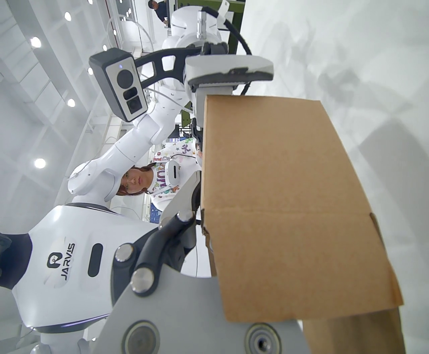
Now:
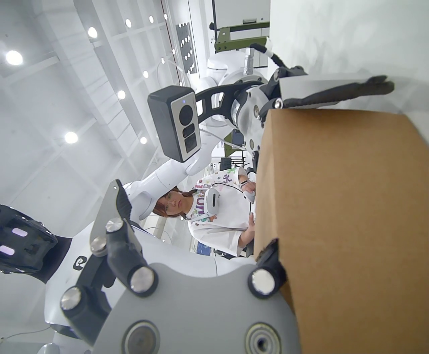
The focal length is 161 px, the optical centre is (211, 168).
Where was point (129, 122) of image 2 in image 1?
[49, 78]
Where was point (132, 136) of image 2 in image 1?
[55, 97]
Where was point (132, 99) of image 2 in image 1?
[51, 49]
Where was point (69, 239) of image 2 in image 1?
[25, 235]
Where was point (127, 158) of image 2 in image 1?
[51, 125]
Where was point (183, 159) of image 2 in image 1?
moved
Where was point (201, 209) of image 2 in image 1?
[163, 182]
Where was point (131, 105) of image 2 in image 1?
[51, 57]
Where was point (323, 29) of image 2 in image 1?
[320, 37]
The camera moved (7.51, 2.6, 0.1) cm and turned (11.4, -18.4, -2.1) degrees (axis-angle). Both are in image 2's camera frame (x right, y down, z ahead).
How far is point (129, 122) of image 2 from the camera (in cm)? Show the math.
Match in image 1: (49, 78)
Lens distortion: too large to triangulate
Depth ≈ 545.8 cm
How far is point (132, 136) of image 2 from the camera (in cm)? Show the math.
Match in image 1: (55, 97)
Lens distortion: too large to triangulate
Depth ≈ 555.3 cm
